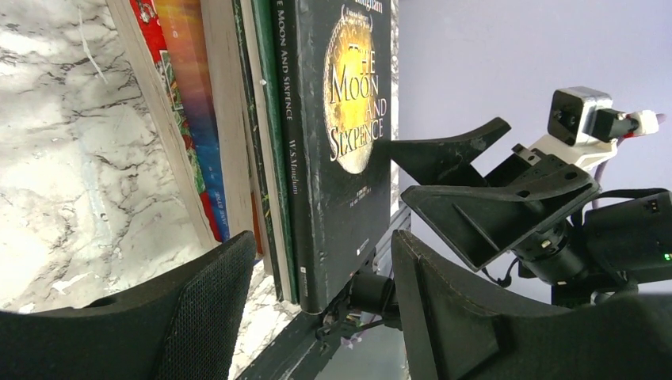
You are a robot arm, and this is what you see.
Query: How far does pixel <235, 304> lie from the point of view of this shot?
Result: 119 mm
Query: Check whether pixel <249, 252> lies at a greater depth than pixel <349, 189>.
Result: No
Query: Between pixel <456, 112> and pixel <234, 189>, which is at greater depth?
Result: Pixel <456, 112>
Query: For this photo, is pixel <624, 108> or pixel <486, 240> closer to the camera?
Result: Pixel <486, 240>
Query: how far pixel <234, 189> from pixel <624, 108>
Result: 665 mm
